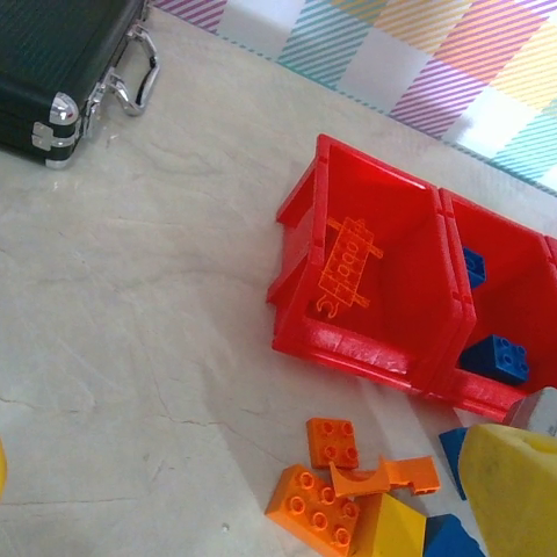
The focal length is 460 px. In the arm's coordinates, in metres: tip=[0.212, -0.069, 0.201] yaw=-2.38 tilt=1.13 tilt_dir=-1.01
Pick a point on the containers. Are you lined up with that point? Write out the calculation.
Containers: at (345, 345)
Where the gripper would land if lowered vertically: (90, 549)
Error right in the image ≈ 0.146 m
Error up in the image ≈ 0.123 m
Image right, in the arm's axes = (cos(yaw), sin(yaw)) = (cos(-2.38), sin(-2.38)) = (-0.724, -0.690)
Image up, in the arm's axes = (-sin(yaw), cos(yaw)) = (0.690, -0.724)
Move = error right · image right + error up · image up = 0.146 · (-0.724, -0.690) + 0.123 · (0.690, -0.724) = (-0.021, -0.190) m
Target = tip + move = (0.212, -0.069) + (-0.021, -0.190) = (0.191, -0.259) m
Length of the move = √((-0.021)² + (-0.190)²) = 0.191 m
Lined up (within 0.02 m)? 0.191 ≥ 0.02, so no
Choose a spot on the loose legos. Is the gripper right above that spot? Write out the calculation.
Loose legos: at (351, 493)
Where the gripper would land if lowered vertically: (90, 549)
Error right in the image ≈ 0.137 m
Error up in the image ≈ 0.028 m
Image right, in the arm's axes = (cos(yaw), sin(yaw)) = (cos(-2.38), sin(-2.38)) = (-0.724, -0.690)
Image up, in the arm's axes = (-sin(yaw), cos(yaw)) = (0.690, -0.724)
Move = error right · image right + error up · image up = 0.137 · (-0.724, -0.690) + 0.028 · (0.690, -0.724) = (-0.080, -0.115) m
Target = tip + move = (0.212, -0.069) + (-0.080, -0.115) = (0.132, -0.184) m
Length of the move = √((-0.080)² + (-0.115)²) = 0.140 m
Lined up (within 0.02 m)? 0.140 ≥ 0.02, so no
